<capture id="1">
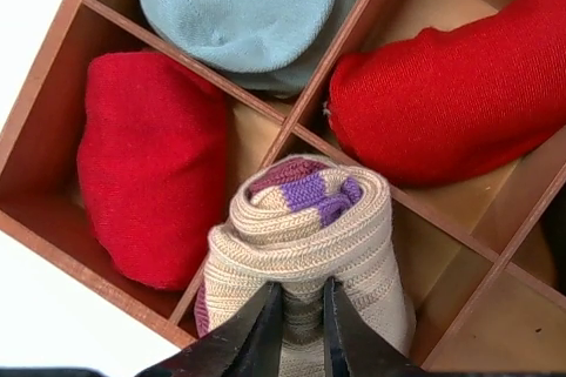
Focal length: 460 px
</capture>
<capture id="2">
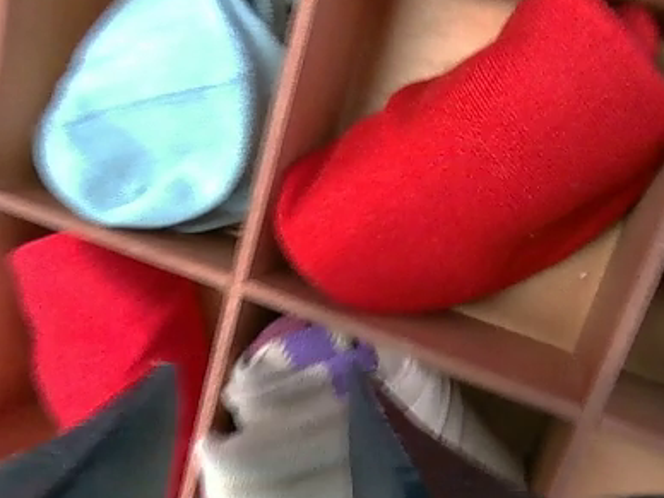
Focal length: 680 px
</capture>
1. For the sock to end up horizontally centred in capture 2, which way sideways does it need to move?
Left
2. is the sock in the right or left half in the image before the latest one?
Left
